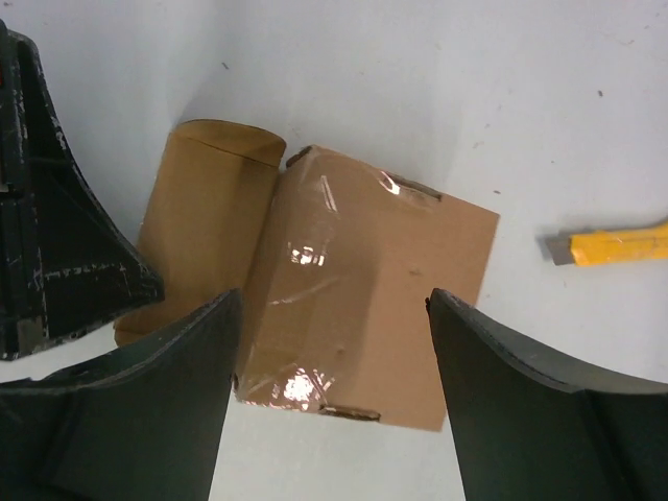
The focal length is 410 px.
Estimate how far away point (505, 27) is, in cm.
26.7
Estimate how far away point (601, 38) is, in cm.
28.9
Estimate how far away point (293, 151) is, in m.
0.231
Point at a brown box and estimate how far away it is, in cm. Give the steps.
Location: (358, 244)
Edge pixels: (270, 405), (339, 154)
Span in the image = sqrt((339 - 270)**2 + (405 - 154)**2) = 260 px
Actual span ~ 11.0 cm
Distance from the camera = focal length * actual span / span in the image = 410 * 11.0 / 260 = 17.3 cm
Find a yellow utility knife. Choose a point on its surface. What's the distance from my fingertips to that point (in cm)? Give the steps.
Where the fingertips would meet: at (335, 299), depth ~ 14.9 cm
Yellow utility knife: at (599, 247), depth ~ 28.1 cm
Ahead = object depth - fingertip depth = 28.1 - 14.9 = 13.2 cm
Right of the fingertips ~ 18.2 cm
Down from the fingertips ~ -2.1 cm
Straight-line distance = sqrt(ahead**2 + right**2 + down**2) = sqrt(13.2**2 + 18.2**2 + (-2.1)**2) = 22.6 cm
